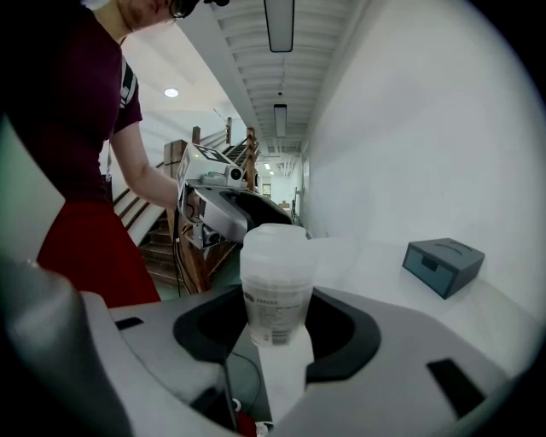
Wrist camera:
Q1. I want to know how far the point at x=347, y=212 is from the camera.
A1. approx. 104.7 cm

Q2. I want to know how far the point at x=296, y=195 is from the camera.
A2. approx. 405.3 cm

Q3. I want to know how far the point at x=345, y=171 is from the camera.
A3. approx. 105.1 cm

